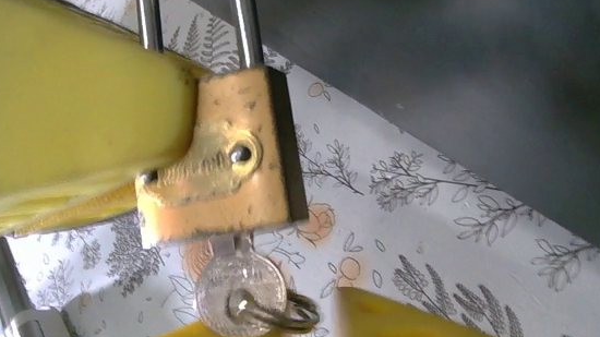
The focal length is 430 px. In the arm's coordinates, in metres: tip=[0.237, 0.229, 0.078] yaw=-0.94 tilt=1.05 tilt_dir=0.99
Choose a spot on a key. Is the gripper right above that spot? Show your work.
Key: pixel (239, 292)
Going straight down, the gripper lands at: (315, 309)
Offset right in the image ≈ 0.003 m
Offset up in the image ≈ -0.001 m
Image right, in the arm's axes = (cos(yaw), sin(yaw)) = (cos(-0.94), sin(-0.94)) = (0.590, -0.808)
Image up, in the arm's axes = (-sin(yaw), cos(yaw)) = (0.808, 0.590)
Move = offset right × image right + offset up × image up = 0.003 × (0.590, -0.808) + (-0.001) × (0.808, 0.590) = (0.001, -0.003) m
Target = tip + move = (0.237, 0.229) + (0.001, -0.003) = (0.238, 0.226) m
Distance to move = √(0.001² + (-0.003)²) = 0.003 m
Lined up (within 0.02 m)? 0.003 < 0.02, so yes
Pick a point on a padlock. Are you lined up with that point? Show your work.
Padlock: pixel (236, 164)
Going straight down, the gripper lands at: (315, 309)
Offset right in the image ≈ 0.011 m (measured parallel to the ground, though from here the point appears left of the landing spot)
Offset up in the image ≈ 0.015 m
Image right, in the arm's axes = (cos(yaw), sin(yaw)) = (cos(-0.94), sin(-0.94)) = (0.590, -0.808)
Image up, in the arm's axes = (-sin(yaw), cos(yaw)) = (0.808, 0.590)
Move = offset right × image right + offset up × image up = 0.011 × (0.590, -0.808) + 0.015 × (0.808, 0.590) = (0.019, 0.000) m
Target = tip + move = (0.237, 0.229) + (0.019, 0.000) = (0.256, 0.229) m
Distance to move = √(0.019² + 0.000²) = 0.019 m
Lined up (within 0.02 m)? 0.019 < 0.02, so yes
